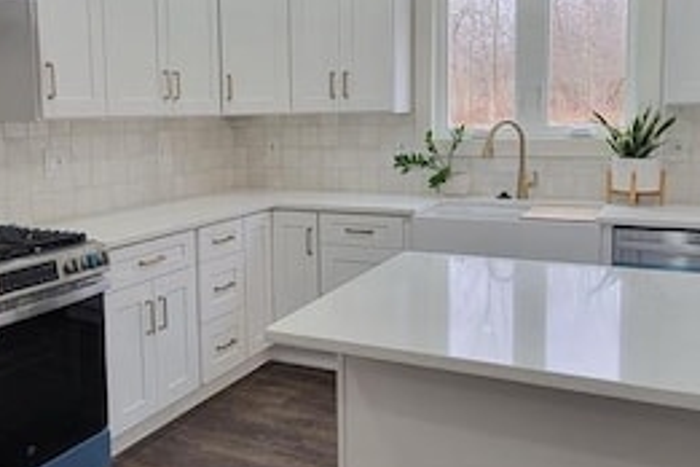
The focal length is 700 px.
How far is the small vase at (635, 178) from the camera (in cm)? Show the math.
Opposite edges: (605, 181), (666, 181)
True size ≈ 27.3 cm
Apparent size = 666 − 605 = 61 px
Distance from the camera = focal length × true size ÷ apparent size = 700 × 27.3 ÷ 61 = 313.3 cm
